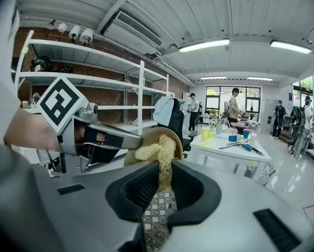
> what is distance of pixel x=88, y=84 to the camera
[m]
approx. 1.321 m
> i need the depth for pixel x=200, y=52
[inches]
approx. 79.6 in
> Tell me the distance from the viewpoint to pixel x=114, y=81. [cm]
approx. 126.9 cm
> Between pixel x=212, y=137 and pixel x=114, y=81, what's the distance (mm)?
approx. 1585 mm
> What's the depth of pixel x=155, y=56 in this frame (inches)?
approx. 86.8 in
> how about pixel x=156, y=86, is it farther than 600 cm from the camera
no
